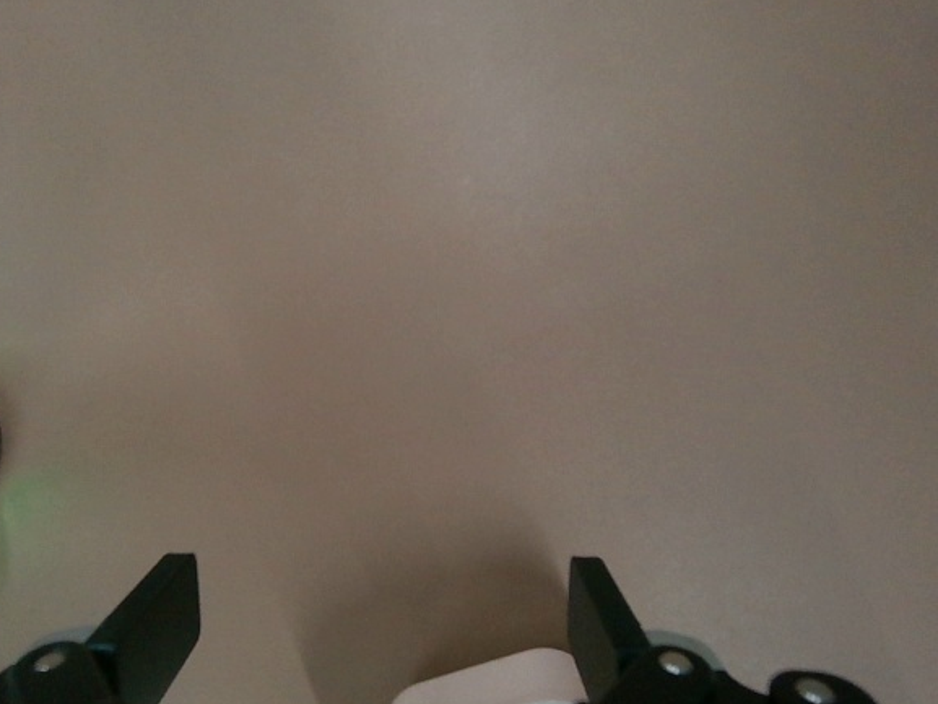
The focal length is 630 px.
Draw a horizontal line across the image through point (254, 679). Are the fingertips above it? yes
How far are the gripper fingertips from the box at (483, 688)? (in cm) 39.0
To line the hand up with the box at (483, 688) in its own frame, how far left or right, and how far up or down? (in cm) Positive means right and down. [5.7, 23.0]
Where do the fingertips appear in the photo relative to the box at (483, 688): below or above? above
